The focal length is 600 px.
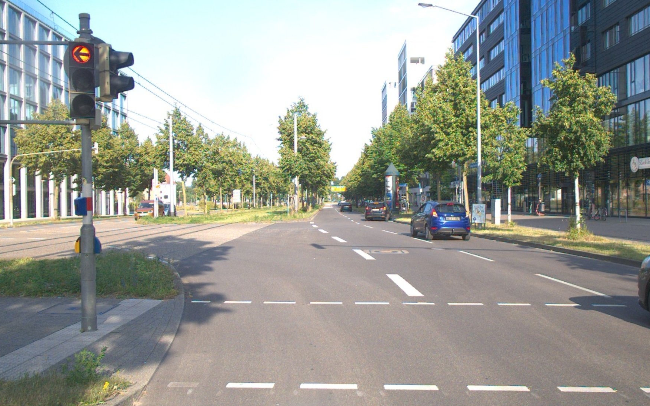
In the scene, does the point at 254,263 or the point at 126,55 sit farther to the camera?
the point at 254,263

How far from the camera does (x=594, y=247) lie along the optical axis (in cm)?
1701

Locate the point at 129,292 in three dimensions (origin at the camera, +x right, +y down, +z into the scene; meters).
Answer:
(-3.04, 1.32, 9.33)

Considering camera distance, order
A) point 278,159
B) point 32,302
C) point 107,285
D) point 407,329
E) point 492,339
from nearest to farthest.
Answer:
point 492,339 < point 407,329 < point 32,302 < point 107,285 < point 278,159

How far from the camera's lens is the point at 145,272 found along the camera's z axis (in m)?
10.3

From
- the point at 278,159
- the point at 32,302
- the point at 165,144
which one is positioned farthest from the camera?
the point at 165,144

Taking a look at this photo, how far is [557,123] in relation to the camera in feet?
68.7

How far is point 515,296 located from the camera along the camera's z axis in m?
9.41

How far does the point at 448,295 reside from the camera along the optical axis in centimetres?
969

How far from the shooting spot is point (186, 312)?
8.22 m

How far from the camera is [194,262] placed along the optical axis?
14.1 metres

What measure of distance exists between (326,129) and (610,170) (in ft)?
82.9

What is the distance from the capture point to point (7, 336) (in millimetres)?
6618

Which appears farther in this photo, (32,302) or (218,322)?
(32,302)

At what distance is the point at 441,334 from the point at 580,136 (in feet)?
51.4

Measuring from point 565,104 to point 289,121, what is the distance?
130 feet

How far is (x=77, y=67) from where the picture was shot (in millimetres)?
6566

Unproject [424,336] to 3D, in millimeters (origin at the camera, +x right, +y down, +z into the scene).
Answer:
(1125, 1439, 6753)

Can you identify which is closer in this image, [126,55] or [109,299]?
[126,55]

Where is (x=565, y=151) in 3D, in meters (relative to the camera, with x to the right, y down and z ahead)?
(8.53, -1.74, 21.10)

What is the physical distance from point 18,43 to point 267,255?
10109 millimetres

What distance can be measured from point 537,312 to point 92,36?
21.8 feet

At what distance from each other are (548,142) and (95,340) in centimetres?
1817
